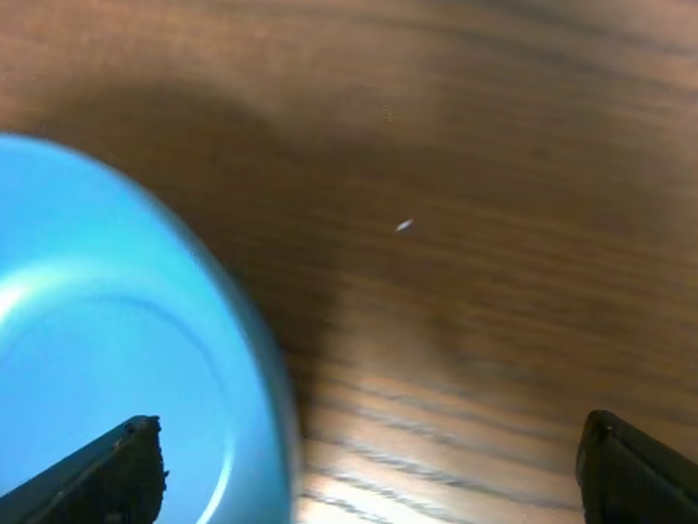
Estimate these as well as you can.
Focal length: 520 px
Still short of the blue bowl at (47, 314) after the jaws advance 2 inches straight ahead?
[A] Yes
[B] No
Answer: [A] Yes
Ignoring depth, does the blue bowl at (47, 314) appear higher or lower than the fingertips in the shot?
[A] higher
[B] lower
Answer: [A] higher
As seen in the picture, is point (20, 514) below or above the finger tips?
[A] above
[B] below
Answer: [B] below
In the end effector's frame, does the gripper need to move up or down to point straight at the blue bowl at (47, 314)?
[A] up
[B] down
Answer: [B] down
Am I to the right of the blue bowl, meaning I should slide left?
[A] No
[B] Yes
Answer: [B] Yes
